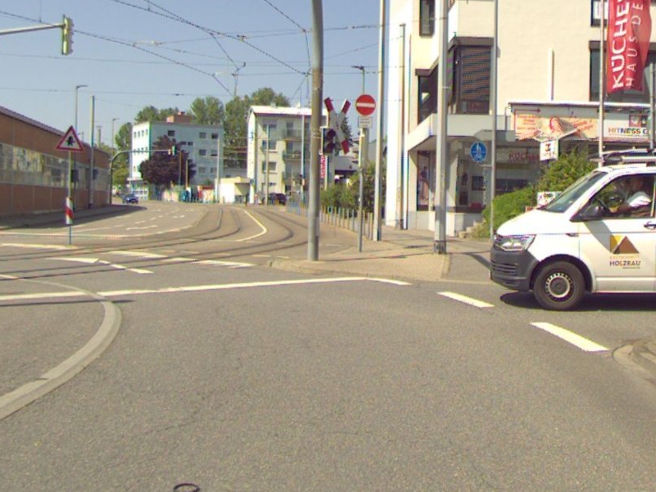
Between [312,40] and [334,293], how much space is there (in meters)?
8.37

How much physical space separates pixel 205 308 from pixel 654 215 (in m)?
5.90

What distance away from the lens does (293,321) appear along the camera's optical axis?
9.05 m

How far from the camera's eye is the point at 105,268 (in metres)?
15.0

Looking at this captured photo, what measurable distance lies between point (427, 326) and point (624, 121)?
2134 centimetres

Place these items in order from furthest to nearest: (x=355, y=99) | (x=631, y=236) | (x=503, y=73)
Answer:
(x=503, y=73) > (x=355, y=99) > (x=631, y=236)

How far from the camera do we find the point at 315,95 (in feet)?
60.0

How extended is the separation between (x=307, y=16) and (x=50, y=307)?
34.6 feet

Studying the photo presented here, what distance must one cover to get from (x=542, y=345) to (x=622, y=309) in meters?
2.74

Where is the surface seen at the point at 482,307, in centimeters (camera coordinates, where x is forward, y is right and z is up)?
(1037, 200, -75)

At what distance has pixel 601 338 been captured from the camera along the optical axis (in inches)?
330

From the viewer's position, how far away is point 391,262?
623 inches

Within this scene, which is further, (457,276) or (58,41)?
(58,41)

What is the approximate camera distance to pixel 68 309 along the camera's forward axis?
9175 mm

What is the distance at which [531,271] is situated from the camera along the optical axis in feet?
35.5

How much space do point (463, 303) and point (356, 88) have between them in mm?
12923

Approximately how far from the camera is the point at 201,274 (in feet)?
45.9

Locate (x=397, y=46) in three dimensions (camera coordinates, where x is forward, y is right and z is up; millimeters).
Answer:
(36903, 3257, 8905)

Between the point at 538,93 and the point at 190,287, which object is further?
the point at 538,93

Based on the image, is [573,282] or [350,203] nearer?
[573,282]

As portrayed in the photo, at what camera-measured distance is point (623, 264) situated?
1052 centimetres

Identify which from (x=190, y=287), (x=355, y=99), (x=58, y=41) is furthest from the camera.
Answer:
(x=58, y=41)

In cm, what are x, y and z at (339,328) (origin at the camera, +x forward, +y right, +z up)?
(852, 13, -83)
